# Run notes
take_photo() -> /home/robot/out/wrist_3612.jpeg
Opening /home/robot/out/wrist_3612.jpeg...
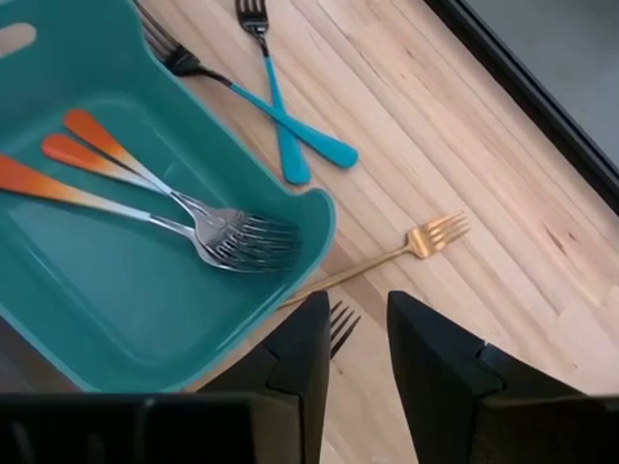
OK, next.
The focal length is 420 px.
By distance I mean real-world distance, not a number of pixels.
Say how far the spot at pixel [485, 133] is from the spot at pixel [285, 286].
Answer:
266 mm.
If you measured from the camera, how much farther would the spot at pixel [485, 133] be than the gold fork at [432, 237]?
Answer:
55 mm.
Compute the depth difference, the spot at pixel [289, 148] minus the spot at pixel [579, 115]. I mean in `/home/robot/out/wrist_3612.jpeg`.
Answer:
-1368 mm.
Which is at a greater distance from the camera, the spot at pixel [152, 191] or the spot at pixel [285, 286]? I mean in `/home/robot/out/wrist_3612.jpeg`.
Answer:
The spot at pixel [152, 191].
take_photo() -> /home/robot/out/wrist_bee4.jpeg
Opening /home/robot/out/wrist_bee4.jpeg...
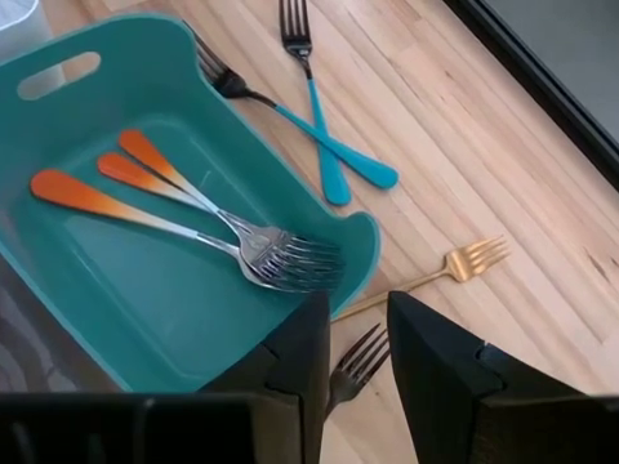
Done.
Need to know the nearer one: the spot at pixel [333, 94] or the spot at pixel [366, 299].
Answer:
The spot at pixel [366, 299].
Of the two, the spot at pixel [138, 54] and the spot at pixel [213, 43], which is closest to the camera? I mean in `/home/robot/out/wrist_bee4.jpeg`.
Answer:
The spot at pixel [138, 54].
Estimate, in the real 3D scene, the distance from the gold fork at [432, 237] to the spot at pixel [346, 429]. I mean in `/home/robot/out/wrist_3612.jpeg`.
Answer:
155 mm.
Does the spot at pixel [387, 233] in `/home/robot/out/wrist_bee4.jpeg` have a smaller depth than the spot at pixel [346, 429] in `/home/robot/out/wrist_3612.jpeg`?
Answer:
No.
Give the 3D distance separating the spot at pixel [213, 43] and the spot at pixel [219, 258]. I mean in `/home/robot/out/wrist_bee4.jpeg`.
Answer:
187 mm.
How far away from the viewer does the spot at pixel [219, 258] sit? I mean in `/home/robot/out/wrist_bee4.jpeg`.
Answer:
278 mm.
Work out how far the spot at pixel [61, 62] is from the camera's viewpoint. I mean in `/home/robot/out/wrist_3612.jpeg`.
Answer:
256 mm.
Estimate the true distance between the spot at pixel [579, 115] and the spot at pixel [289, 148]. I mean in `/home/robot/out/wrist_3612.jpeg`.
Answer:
1830 mm.
